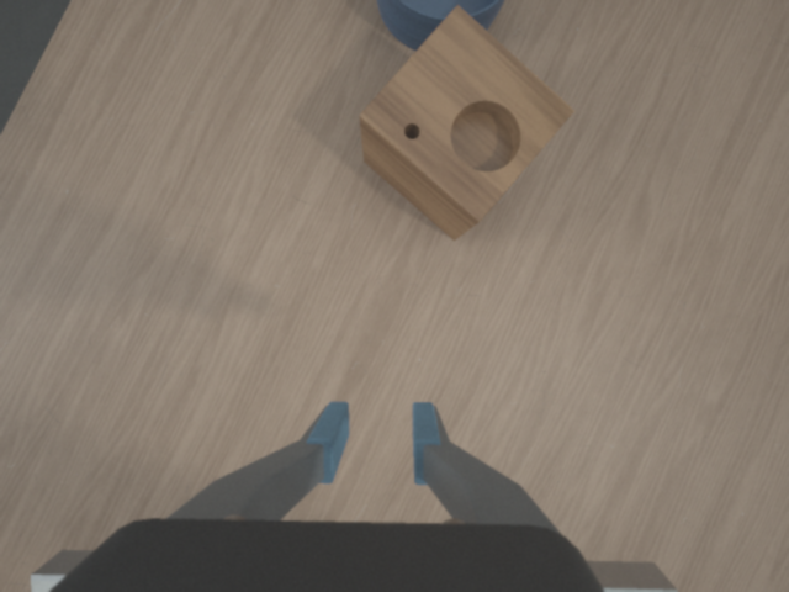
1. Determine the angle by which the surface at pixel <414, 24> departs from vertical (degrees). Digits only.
2
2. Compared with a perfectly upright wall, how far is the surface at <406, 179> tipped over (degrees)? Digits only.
0
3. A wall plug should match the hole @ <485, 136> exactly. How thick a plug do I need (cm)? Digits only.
3.7
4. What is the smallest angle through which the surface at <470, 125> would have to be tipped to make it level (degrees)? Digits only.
0
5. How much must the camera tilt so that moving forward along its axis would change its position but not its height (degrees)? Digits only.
87
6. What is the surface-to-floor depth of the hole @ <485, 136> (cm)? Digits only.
1.1
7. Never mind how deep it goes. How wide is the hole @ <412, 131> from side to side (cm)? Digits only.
0.8
